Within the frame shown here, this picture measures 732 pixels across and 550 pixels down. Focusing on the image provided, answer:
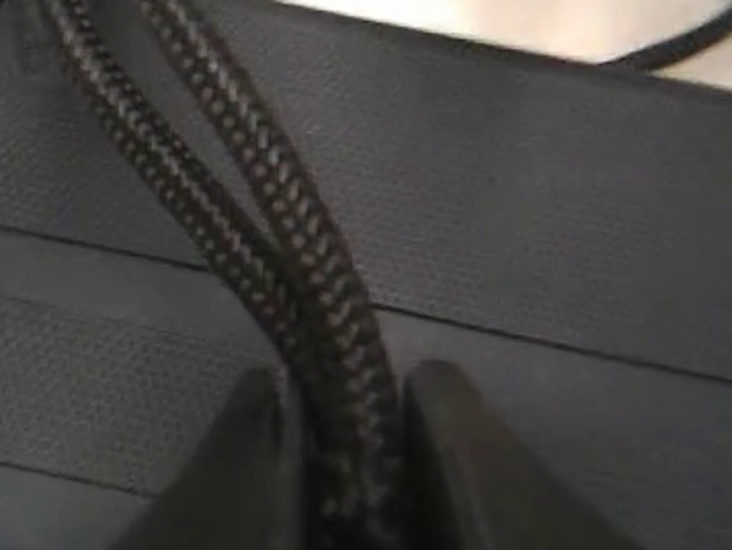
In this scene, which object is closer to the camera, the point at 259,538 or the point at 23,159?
the point at 259,538

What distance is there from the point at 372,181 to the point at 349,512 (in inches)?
2.18

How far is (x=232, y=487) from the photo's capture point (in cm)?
8.8

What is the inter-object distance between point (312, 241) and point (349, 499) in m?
0.03

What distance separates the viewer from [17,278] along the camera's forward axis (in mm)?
140

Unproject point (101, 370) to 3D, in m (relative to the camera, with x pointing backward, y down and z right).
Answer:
(-0.137, 0.013, -0.036)

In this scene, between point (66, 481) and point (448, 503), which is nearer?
point (448, 503)

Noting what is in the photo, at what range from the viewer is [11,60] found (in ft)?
0.49

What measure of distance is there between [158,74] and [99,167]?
0.65 inches

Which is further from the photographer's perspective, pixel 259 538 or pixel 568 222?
pixel 568 222

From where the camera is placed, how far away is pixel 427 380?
0.11 metres

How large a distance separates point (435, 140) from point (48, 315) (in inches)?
2.38

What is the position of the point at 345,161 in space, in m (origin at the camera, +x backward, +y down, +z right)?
(-0.147, -0.017, -0.003)

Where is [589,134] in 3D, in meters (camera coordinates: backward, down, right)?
(-0.151, -0.021, 0.034)

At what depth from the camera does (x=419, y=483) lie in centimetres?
10.3

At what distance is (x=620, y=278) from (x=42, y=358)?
0.08m

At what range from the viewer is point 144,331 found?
13.9cm

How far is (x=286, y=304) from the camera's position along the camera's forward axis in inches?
4.45

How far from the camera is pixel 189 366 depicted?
0.454ft

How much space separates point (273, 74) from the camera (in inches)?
5.91
